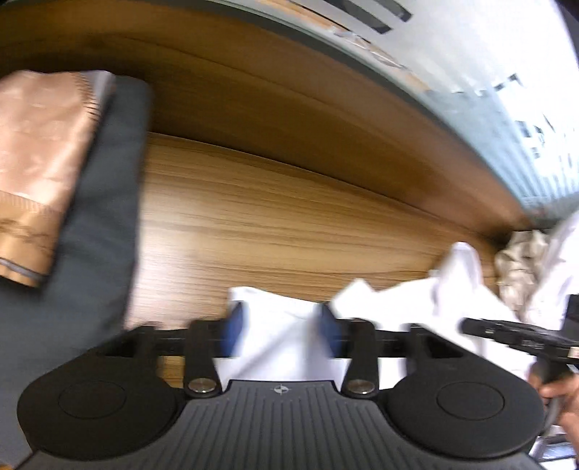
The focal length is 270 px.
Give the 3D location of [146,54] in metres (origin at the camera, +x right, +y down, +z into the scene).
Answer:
(-0.092, -0.129, 0.133)

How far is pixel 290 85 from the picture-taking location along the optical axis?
0.559 ft

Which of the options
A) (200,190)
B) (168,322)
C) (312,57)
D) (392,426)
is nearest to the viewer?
(392,426)

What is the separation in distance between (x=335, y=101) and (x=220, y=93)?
8.8 centimetres

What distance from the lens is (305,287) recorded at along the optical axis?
24.1 cm

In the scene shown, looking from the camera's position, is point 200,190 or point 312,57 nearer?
point 312,57

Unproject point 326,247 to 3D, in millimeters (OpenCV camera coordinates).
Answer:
(43, 3, 267)

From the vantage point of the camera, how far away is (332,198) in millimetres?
290

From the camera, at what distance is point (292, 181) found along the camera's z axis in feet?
0.883

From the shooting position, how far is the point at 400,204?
35.2cm

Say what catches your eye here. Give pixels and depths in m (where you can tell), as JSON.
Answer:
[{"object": "crumpled beige patterned cloth", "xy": [521, 260]}, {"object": "wooden back panel", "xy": [290, 90], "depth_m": 0.177}, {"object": "dark grey folded garment", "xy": [105, 217], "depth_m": 0.133}, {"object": "shirt", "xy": [279, 336]}, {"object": "peach satin cloth", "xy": [36, 162]}]

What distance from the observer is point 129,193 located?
14.7 cm

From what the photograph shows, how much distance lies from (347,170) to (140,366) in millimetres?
272

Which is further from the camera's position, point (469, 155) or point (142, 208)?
point (469, 155)

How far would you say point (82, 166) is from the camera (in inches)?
4.79

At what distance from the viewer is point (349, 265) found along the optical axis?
0.904 feet

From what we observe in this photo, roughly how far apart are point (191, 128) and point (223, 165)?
0.045m

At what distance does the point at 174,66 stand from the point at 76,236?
130 millimetres
